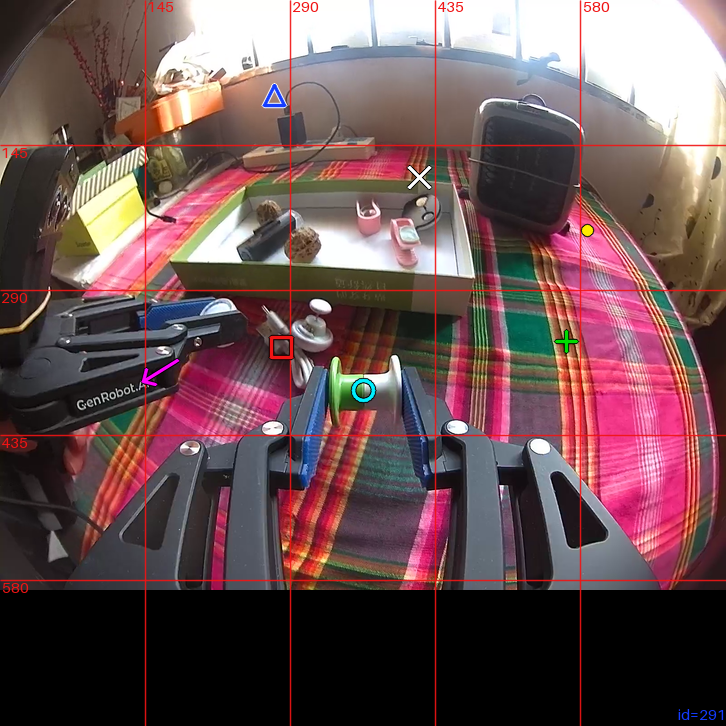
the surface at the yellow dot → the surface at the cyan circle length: 349 mm
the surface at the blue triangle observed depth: 469 mm
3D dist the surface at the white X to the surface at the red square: 314 mm
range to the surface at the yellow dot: 261 mm
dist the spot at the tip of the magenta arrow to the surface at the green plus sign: 243 mm
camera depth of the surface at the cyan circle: 115 mm
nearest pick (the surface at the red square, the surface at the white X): the surface at the red square
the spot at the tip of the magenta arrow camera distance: 78 mm
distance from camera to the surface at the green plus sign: 160 mm
